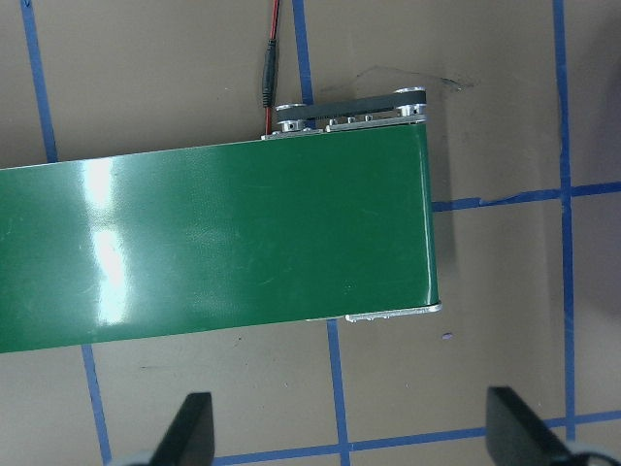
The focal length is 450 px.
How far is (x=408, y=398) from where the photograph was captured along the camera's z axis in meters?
0.46

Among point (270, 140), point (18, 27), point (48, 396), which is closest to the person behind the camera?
point (270, 140)

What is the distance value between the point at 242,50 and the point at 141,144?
12.7cm

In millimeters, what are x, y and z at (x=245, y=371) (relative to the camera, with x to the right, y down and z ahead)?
(-71, 143, 453)

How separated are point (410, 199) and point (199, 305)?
0.20 metres

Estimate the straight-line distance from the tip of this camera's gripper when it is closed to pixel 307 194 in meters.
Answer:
0.22

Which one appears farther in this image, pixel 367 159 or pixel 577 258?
pixel 577 258

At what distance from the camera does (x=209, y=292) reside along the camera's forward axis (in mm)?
371

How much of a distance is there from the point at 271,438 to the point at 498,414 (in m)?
0.38

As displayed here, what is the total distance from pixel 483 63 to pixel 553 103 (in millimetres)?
77

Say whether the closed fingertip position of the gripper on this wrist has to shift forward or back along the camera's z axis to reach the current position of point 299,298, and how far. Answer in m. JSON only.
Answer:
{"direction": "forward", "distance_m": 0.213}

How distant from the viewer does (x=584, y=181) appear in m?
0.43

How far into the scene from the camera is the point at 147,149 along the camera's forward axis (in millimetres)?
419

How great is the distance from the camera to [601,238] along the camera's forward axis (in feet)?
1.45

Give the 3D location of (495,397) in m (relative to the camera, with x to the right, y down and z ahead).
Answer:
(0.056, 0.052, 0.139)

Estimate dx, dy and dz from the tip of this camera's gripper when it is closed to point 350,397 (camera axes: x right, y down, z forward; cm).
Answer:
(2.4, 11.1, 29.9)

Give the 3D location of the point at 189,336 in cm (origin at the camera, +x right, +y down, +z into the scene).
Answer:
(-12.6, 10.6, 44.6)

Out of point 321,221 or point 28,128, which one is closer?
point 321,221

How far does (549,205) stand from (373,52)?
224mm

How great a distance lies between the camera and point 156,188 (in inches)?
14.21

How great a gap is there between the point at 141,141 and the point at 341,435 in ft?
1.16

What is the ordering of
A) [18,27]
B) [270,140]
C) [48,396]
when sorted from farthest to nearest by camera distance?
[48,396]
[18,27]
[270,140]

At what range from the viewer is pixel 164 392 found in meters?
0.45

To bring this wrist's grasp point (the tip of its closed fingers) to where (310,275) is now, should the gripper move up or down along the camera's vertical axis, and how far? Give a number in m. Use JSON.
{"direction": "up", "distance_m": 0.023}

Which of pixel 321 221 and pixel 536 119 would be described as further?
pixel 536 119

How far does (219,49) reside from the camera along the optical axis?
409mm

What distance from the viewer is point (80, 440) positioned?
459 mm
